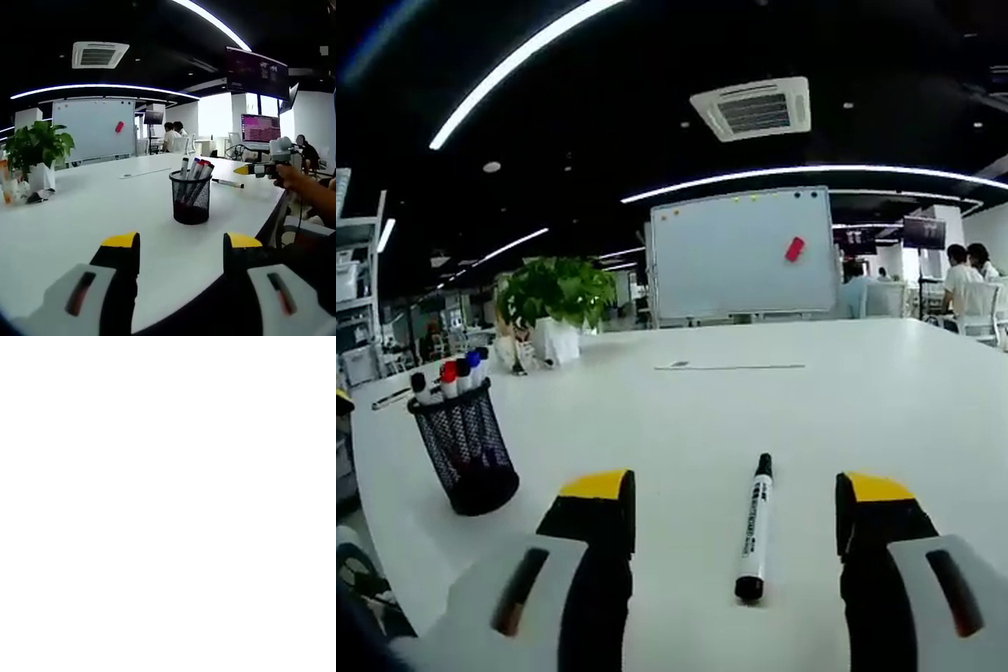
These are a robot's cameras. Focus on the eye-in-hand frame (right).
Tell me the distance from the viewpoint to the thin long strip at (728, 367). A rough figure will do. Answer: About 536 millimetres.
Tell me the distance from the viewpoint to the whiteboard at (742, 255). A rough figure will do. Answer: About 1321 millimetres.
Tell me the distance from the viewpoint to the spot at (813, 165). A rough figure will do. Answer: About 3197 millimetres.
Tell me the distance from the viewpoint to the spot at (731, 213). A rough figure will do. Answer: About 1304 millimetres.
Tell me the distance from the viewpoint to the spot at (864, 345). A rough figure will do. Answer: About 546 millimetres.
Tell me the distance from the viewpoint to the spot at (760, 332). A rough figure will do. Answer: About 863 millimetres.
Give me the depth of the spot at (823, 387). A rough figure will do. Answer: Roughly 367 millimetres.
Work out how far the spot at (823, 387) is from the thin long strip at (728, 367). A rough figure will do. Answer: Straight line: 199 millimetres.
